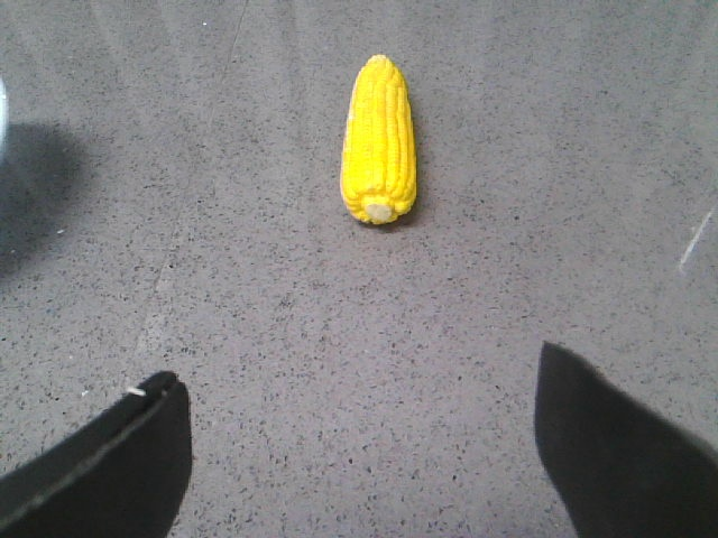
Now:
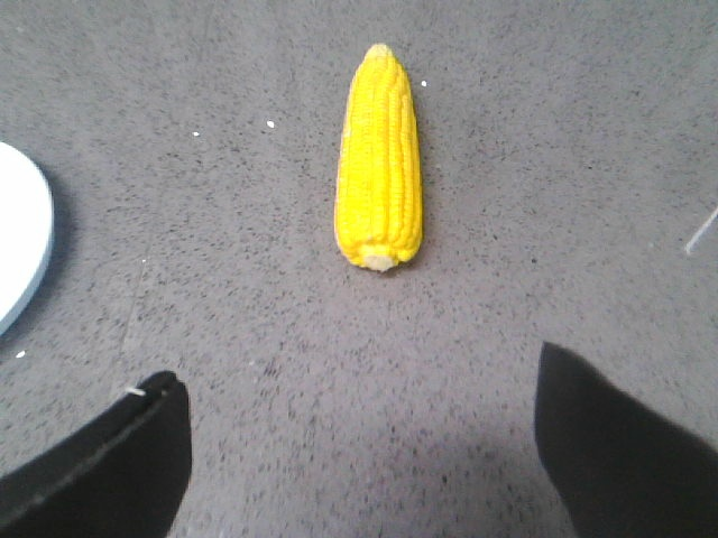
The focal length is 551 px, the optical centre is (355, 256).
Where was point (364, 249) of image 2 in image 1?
[365, 200]
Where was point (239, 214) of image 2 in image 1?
[258, 188]
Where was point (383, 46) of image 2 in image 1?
[381, 56]
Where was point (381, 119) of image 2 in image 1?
[380, 103]
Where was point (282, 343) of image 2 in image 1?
[295, 282]
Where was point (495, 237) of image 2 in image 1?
[482, 201]
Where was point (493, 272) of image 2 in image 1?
[480, 227]
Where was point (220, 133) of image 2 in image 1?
[242, 129]
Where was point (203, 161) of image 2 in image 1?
[227, 150]
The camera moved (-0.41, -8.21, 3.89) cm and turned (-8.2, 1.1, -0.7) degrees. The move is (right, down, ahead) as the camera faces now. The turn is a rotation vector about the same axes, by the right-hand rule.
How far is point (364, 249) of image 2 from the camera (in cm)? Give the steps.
Match in image 1: (365, 200)
Lens distortion: small
With the camera's turn undone = (365, 200) rotated by (8.2, -1.1, 0.7) degrees = (356, 119)
Parallax in y = 119 - 249 = -130 px
Pixels from centre = 119 - 256 = -137 px
Depth = (focal length * move down - pixels from centre * move ahead) / parallax = (551 * (-8.21) - (-137) * 3.89) / (-130) = (-4523.71 - (-532.93)) / (-130) = -3990.78 / (-130) = 30.7 cm
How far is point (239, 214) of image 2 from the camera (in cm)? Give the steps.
Match in image 1: (258, 188)
Lens distortion: small
With the camera's turn undone = (258, 188) rotated by (8.2, -1.1, 0.7) degrees = (245, 104)
Parallax in y = 104 - 214 = -110 px
Pixels from centre = 104 - 256 = -152 px
Depth = (focal length * move down - pixels from centre * move ahead) / parallax = (551 * (-8.21) - (-152) * 3.89) / (-110) = (-4523.71 - (-591.28)) / (-110) = -3932.43 / (-110) = 35.7 cm
